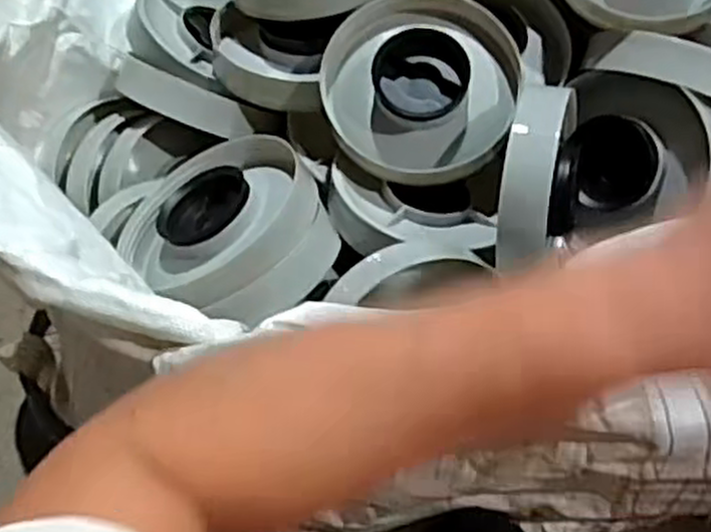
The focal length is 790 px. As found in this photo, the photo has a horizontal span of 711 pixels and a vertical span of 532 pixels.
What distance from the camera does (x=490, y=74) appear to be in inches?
24.32

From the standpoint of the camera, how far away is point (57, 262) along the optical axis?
47.8 cm

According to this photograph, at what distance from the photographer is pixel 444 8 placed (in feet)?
2.036

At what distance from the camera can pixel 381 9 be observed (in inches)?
24.55

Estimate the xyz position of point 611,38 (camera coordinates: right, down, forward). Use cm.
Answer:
(21.4, -19.1, 63.7)

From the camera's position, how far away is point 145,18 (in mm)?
704

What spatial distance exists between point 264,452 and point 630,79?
1.532ft

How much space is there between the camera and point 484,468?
0.483 m

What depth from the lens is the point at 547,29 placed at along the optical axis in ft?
2.244

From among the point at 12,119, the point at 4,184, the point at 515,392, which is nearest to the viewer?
the point at 515,392

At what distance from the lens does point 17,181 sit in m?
0.520

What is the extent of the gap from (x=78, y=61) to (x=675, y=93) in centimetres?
53.3

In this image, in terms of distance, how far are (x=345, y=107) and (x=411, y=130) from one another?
0.056 metres

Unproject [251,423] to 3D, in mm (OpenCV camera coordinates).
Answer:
(-36, 54, 285)

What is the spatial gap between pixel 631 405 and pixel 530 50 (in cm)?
39.0

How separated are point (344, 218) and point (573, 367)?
0.366 metres

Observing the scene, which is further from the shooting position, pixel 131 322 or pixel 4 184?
pixel 4 184

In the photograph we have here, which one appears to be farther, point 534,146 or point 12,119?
point 12,119

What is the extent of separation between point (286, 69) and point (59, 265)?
0.979ft

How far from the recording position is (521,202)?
53.4 cm

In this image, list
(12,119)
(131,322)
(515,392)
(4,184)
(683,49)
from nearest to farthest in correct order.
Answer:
1. (515,392)
2. (131,322)
3. (4,184)
4. (683,49)
5. (12,119)

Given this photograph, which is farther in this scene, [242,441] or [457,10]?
[457,10]

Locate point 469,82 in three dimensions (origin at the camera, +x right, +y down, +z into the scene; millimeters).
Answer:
(92, -148, 621)
